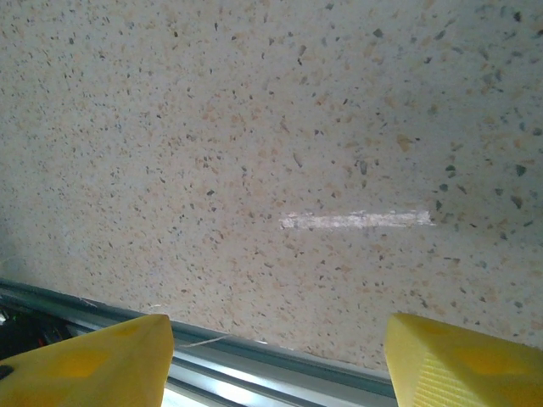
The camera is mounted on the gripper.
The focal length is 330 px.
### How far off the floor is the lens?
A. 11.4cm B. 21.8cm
A

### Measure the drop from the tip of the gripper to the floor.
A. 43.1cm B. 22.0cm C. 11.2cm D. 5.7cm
D

